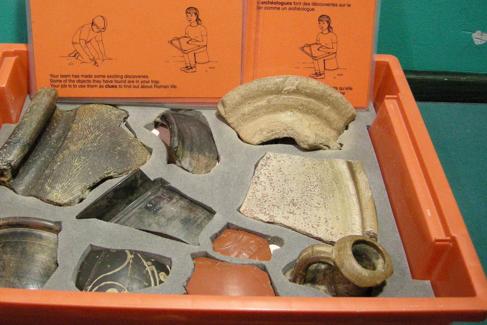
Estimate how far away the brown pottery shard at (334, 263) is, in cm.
47.5
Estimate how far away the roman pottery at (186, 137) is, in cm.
60.3
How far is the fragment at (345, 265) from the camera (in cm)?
47.5
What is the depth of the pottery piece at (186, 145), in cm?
60.3
